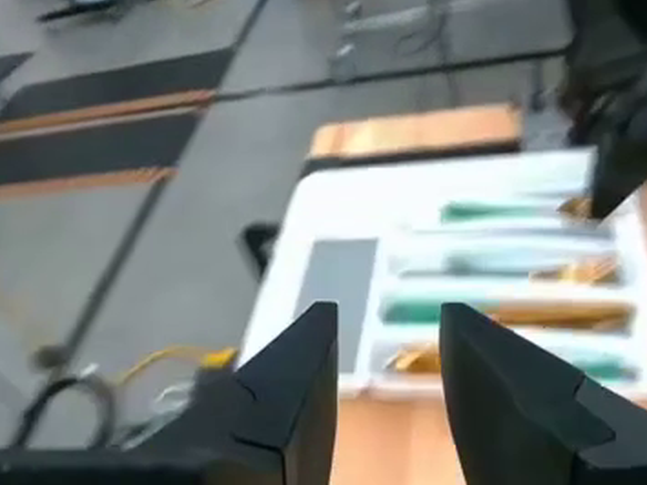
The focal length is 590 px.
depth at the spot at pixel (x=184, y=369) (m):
1.75
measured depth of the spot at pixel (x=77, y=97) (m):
3.28
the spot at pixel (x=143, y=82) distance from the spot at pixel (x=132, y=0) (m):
1.35
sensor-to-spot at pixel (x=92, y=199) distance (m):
2.52
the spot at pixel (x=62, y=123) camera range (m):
3.12
